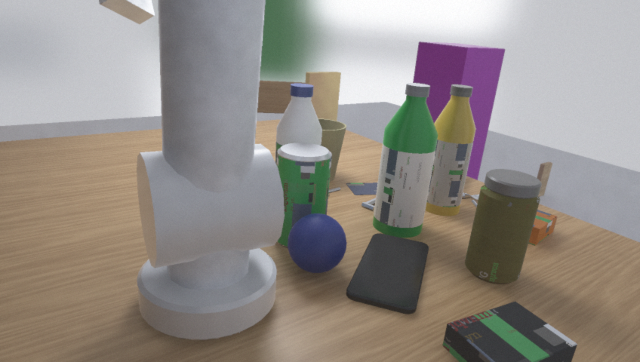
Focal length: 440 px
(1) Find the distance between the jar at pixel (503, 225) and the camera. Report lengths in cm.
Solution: ~47.9 cm
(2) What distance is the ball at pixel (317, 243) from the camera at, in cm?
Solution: ~46.7 cm
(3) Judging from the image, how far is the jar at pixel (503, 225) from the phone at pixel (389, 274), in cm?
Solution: ~13.4 cm
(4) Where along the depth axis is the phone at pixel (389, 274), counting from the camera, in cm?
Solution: ~49.7 cm
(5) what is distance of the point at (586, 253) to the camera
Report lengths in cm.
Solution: ~59.9 cm
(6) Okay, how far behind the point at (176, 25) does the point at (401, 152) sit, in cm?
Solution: ~25.7 cm
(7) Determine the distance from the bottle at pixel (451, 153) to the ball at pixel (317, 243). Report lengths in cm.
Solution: ~28.5 cm
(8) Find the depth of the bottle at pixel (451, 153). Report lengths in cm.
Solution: ~64.5 cm
